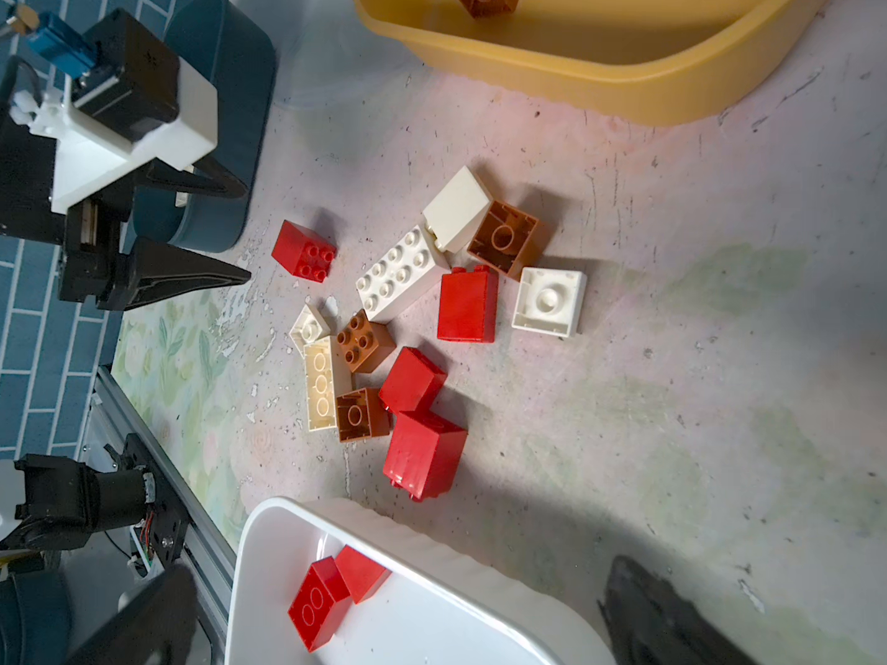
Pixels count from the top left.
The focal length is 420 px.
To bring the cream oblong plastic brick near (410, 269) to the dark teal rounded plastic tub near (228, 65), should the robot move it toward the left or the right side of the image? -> left
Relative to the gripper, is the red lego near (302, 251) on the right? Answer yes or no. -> no
